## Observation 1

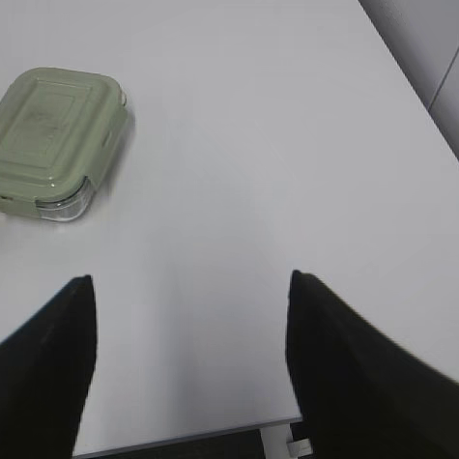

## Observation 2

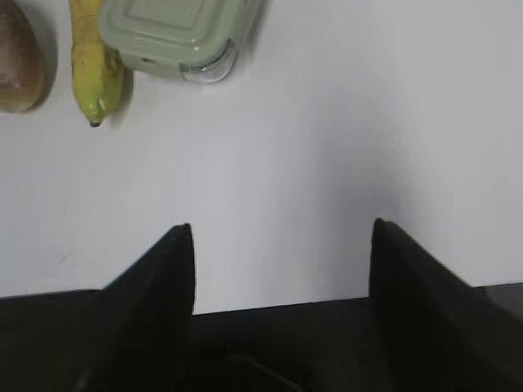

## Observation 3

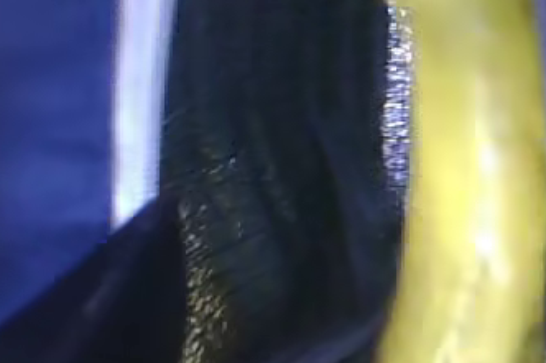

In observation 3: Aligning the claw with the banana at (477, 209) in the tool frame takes 1.7 centimeters to the right and 0.7 centimeters up.
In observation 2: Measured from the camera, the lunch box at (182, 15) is 30.7 centimeters away.
